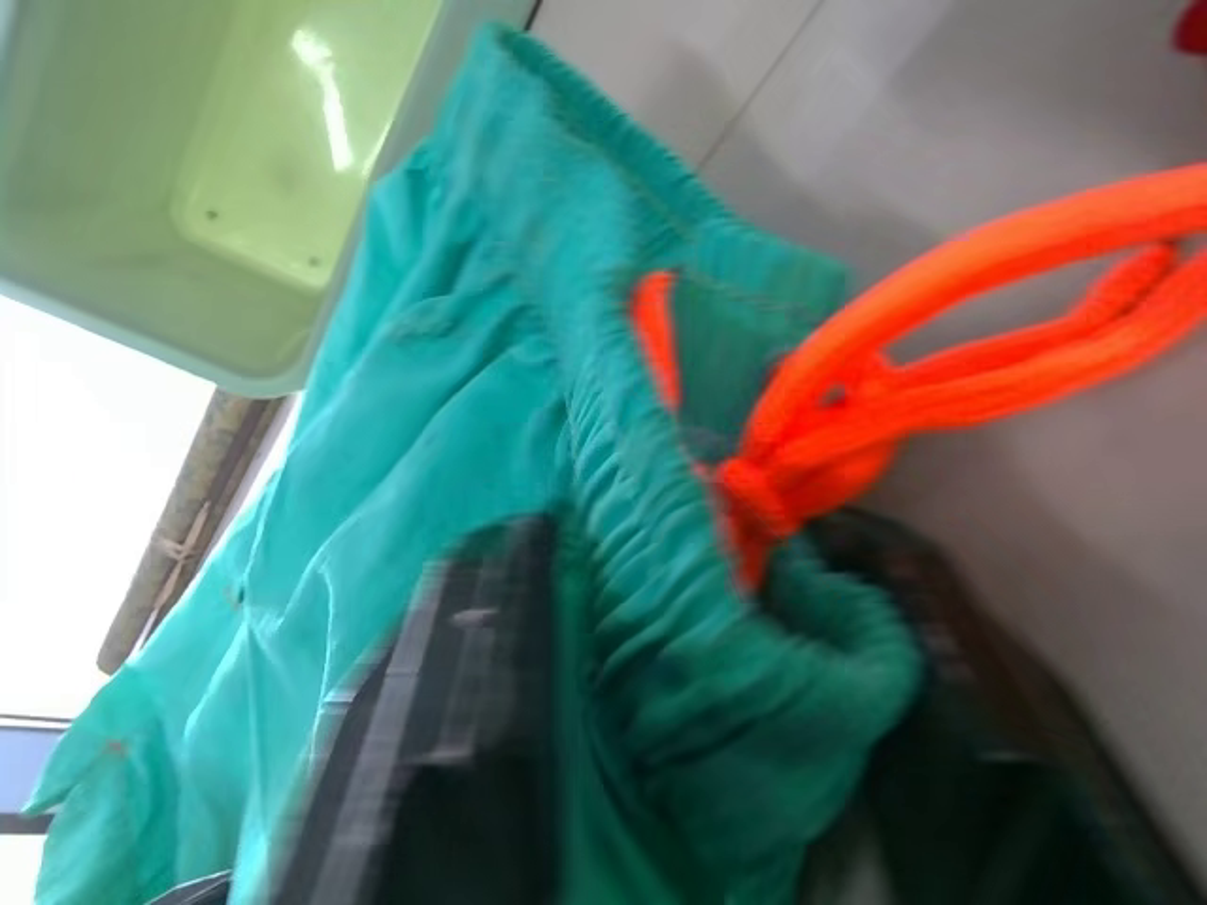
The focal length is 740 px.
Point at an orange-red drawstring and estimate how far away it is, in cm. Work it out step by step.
Pixel: (836, 410)
Edges: (911, 262), (999, 416)
Apparent size = sqrt((999 - 911)**2 + (416 - 262)**2) = 177 px
True size ~ 1.7 cm
Depth = focal length * true size / apparent size = 740 * 1.7 / 177 = 7.1 cm
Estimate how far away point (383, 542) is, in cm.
11.0
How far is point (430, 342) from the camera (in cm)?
12.2
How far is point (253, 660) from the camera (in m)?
0.135
